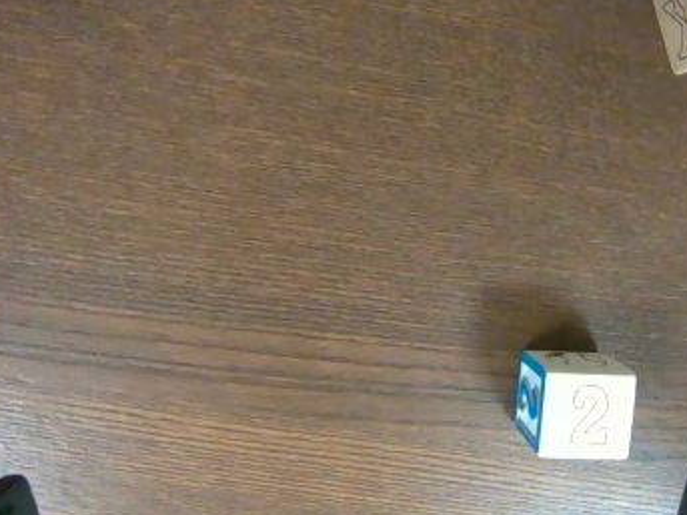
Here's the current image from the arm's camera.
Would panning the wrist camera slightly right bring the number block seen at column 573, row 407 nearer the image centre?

Yes.

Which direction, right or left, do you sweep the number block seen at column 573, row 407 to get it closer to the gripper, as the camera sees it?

Left.

